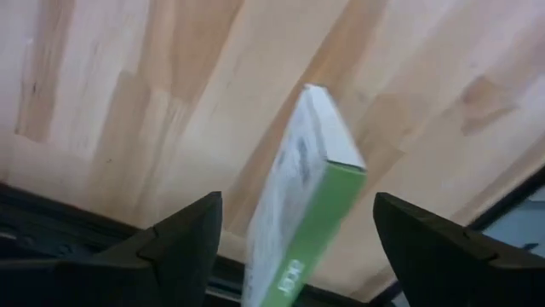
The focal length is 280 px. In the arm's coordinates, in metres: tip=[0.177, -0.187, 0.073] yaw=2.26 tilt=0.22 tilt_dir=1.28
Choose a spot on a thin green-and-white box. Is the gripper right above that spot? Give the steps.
Thin green-and-white box: at (308, 200)
Spot straight below the gripper: (300, 204)
Offset right in the image ≈ 0.001 m
Offset up in the image ≈ 0.011 m
Image right, in the arm's axes = (cos(yaw), sin(yaw)) = (cos(2.26), sin(2.26)) = (-0.636, 0.772)
Image up, in the arm's axes = (-sin(yaw), cos(yaw)) = (-0.772, -0.636)
Move = offset right * image right + offset up * image up = 0.001 * (-0.636, 0.772) + 0.011 * (-0.772, -0.636) = (-0.009, -0.006) m
Target = tip + move = (0.177, -0.187) + (-0.009, -0.006) = (0.168, -0.193) m
Distance to move = sqrt((-0.009)^2 + (-0.006)^2) = 0.011 m
Lined up (within 0.02 m)? 0.011 < 0.02, so yes
